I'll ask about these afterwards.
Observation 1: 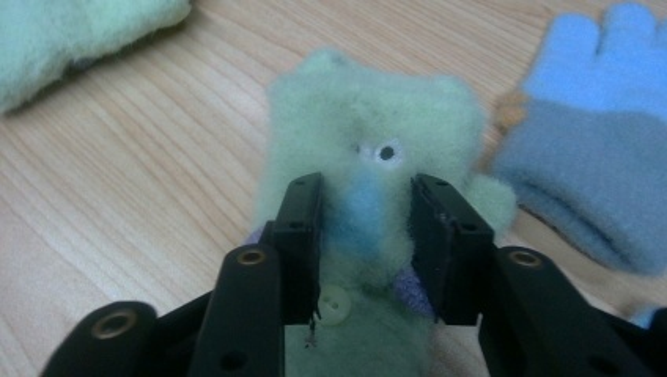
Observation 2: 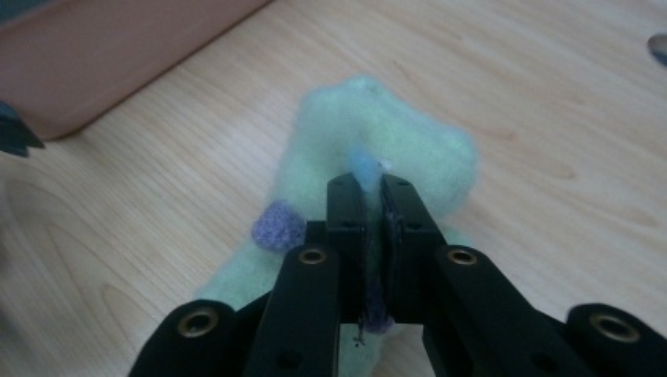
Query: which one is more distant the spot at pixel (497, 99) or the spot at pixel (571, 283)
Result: spot at pixel (497, 99)
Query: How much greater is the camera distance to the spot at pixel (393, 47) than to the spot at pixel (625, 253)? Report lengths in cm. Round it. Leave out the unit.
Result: 6
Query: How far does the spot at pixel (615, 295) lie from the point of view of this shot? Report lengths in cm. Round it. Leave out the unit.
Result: 18
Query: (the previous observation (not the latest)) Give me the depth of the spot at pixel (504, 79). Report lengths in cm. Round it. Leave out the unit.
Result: 15
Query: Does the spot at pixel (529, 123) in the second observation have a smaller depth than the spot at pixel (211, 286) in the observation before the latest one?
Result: No
